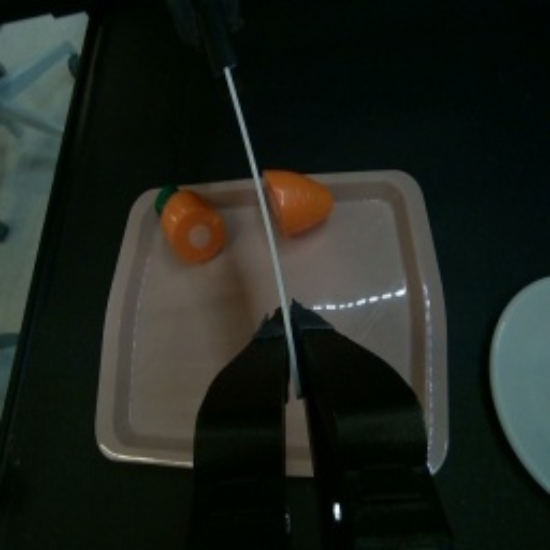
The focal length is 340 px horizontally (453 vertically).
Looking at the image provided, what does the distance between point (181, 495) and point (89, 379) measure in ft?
0.315

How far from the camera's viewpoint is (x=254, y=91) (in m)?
0.305

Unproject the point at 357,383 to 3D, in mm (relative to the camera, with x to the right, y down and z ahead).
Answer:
(20, 20, 83)

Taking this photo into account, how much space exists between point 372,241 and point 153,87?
0.814 ft

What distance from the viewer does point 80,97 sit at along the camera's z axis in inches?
13.67

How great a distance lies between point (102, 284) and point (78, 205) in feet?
0.235

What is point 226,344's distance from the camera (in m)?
0.241

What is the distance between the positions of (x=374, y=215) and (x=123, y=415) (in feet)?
0.672

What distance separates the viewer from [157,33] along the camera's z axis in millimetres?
364

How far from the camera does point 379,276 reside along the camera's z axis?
23.3 cm

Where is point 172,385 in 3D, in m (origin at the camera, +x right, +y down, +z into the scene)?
(-0.072, 0.058, 0.234)

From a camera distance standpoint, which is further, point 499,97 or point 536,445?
point 499,97

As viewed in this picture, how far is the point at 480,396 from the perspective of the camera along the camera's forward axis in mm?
204

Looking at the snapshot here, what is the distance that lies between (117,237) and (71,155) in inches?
3.78

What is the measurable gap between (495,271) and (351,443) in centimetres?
20.2

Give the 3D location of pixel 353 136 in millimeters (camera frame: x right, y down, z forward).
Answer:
(62, -83, 271)

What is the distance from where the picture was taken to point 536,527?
0.183 m

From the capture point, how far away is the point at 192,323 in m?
0.248

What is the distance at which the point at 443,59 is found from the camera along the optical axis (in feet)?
0.938
